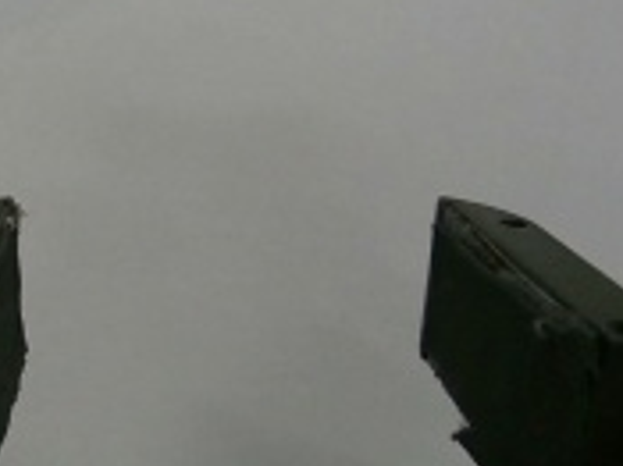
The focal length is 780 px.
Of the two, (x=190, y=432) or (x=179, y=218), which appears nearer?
(x=190, y=432)

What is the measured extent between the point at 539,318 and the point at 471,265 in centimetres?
1.3

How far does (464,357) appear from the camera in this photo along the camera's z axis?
3.77 inches

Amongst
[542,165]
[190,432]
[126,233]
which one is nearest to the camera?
[190,432]

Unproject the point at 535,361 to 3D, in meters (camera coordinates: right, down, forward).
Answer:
(0.022, 0.013, 0.083)

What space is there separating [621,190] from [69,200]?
0.407 feet

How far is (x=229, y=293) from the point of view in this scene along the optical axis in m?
0.164

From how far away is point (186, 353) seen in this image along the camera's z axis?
15.6 cm

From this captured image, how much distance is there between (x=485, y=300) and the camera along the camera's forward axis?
92 mm

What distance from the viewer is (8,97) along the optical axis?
18.6 cm

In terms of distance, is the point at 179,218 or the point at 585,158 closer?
the point at 179,218

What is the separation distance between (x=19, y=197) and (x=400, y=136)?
9.1 centimetres

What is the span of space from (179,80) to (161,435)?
9.2 cm

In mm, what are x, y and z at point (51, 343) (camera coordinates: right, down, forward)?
(-53, 23, 153)

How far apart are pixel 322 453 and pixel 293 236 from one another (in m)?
0.047

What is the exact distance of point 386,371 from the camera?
0.159 m

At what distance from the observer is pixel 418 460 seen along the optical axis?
0.150m

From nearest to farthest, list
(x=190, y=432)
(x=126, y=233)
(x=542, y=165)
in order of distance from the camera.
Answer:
(x=190, y=432) → (x=126, y=233) → (x=542, y=165)

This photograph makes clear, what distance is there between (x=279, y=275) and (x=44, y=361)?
52 millimetres

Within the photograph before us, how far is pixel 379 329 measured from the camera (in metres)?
0.164

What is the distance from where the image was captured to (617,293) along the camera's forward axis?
0.083 metres

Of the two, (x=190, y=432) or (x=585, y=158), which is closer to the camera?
(x=190, y=432)

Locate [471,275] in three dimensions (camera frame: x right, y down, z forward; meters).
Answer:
(0.018, 0.005, 0.094)
